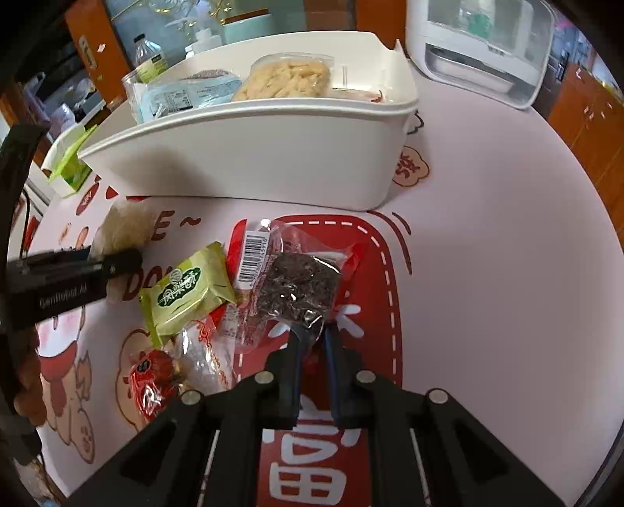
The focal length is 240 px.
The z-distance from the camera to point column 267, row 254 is 14.2cm.
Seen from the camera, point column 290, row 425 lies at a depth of 6.5cm.
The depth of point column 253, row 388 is 7.1cm.
